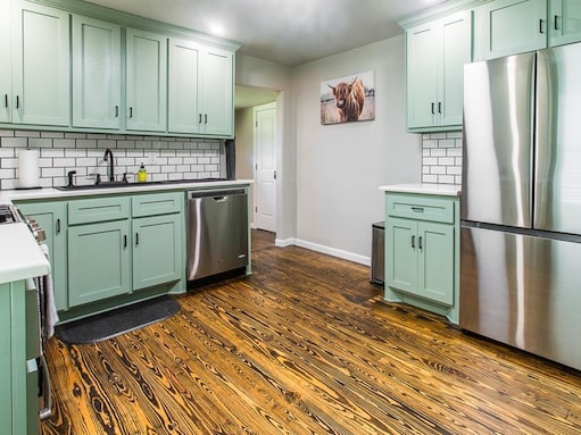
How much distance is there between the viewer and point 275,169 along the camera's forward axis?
19.5ft

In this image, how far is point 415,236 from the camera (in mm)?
2998

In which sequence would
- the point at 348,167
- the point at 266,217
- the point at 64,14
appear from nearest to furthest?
the point at 64,14, the point at 348,167, the point at 266,217

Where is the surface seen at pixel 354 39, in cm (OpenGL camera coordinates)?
(64, 179, -404)

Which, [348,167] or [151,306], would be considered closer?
[151,306]

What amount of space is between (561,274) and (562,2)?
5.58 ft

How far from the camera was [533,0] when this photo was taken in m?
2.55

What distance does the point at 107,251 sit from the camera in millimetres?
3152

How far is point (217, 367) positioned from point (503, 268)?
1.77 meters

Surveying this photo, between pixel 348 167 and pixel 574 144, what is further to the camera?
pixel 348 167

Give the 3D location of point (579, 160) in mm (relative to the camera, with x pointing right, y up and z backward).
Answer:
(1504, 296, -2019)

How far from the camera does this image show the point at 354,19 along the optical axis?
11.4 feet

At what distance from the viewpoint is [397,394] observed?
6.54 feet

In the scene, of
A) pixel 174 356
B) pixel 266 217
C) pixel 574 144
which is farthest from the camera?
pixel 266 217

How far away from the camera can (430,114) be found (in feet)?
10.5

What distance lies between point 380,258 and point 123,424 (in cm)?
247

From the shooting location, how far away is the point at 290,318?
2981mm

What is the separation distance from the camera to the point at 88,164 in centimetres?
359

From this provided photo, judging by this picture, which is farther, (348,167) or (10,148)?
(348,167)

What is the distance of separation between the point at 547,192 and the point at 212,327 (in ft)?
7.42

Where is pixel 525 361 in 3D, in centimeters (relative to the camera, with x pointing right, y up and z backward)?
(137, -84, -228)

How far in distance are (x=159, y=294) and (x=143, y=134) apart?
1381 millimetres

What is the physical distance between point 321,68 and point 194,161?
6.15 feet
